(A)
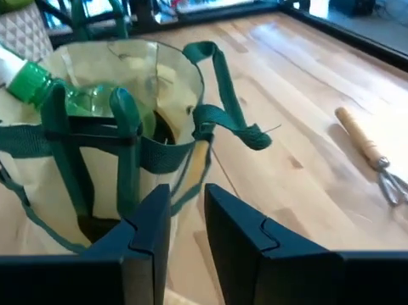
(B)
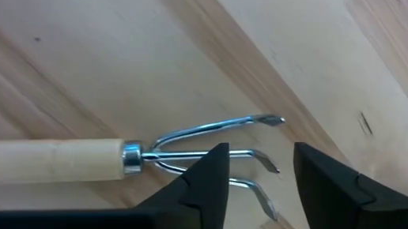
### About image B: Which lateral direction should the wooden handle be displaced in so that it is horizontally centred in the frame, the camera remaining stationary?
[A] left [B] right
B

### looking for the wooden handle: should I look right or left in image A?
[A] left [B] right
B

